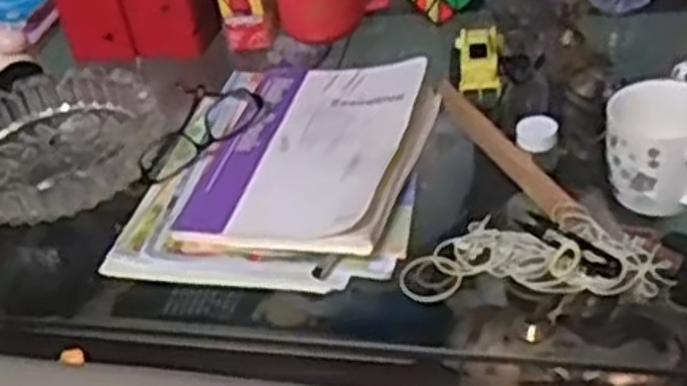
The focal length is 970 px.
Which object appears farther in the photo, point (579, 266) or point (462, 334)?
point (462, 334)

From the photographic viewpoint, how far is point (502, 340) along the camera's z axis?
0.901 meters

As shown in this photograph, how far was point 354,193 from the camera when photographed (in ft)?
2.751

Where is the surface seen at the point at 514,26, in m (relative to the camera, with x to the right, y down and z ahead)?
(0.249, -0.242, 1.439)

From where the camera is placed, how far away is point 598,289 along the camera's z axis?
721 millimetres

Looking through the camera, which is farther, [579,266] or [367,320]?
[367,320]

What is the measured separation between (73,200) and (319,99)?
0.835 feet

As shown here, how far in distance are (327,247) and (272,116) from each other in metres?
0.213

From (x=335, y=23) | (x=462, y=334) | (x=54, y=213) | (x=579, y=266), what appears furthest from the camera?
(x=335, y=23)

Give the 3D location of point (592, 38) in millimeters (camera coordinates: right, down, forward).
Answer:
(365, -225, 1450)

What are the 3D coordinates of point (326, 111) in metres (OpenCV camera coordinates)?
(-0.017, -0.077, 0.927)

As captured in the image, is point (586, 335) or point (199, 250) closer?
point (199, 250)

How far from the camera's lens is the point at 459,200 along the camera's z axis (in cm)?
120.7

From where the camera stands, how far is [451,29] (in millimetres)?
1128

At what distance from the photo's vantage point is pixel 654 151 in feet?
2.392

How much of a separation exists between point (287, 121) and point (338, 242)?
19.9 centimetres

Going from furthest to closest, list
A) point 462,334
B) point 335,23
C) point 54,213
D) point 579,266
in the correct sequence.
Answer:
point 335,23 → point 462,334 → point 54,213 → point 579,266

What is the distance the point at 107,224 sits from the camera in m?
0.894

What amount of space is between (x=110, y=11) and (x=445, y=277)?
0.553 m

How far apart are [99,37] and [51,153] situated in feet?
0.677

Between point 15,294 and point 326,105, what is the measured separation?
36.5 centimetres

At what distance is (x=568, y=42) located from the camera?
56.03 inches

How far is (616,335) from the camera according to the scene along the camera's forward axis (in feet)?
2.825
